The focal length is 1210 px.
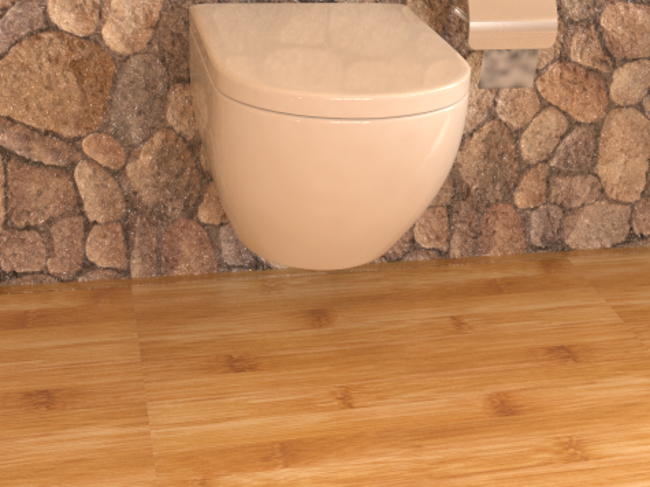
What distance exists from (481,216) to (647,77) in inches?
16.0

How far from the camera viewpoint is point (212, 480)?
1.67 meters

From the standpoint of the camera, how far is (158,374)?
6.30 feet

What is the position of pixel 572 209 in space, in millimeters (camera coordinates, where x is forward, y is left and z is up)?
(2307, -477, 64)

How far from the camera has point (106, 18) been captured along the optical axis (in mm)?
1981

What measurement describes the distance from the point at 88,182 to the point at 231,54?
479mm

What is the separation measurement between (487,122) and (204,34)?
2.01 feet

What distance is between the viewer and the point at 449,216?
226cm

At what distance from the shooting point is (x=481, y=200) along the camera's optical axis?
2.26 meters

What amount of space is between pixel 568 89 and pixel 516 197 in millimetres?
227

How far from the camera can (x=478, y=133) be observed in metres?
2.20

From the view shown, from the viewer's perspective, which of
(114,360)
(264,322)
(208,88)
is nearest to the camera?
(208,88)

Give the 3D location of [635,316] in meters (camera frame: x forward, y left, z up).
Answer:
(2.14, -0.55, -0.13)

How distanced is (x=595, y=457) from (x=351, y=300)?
0.58 meters

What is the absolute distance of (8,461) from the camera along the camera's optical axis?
1.70 meters

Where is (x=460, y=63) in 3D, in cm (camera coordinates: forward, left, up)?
(174, -20, 26)

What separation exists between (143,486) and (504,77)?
2.90ft

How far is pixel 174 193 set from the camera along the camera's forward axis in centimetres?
213

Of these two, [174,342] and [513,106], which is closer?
[174,342]

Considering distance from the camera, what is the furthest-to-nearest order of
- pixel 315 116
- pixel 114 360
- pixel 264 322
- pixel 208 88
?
1. pixel 264 322
2. pixel 114 360
3. pixel 208 88
4. pixel 315 116

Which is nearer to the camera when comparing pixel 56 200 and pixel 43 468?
pixel 43 468

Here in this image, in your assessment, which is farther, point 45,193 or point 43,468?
point 45,193

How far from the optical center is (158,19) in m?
2.00
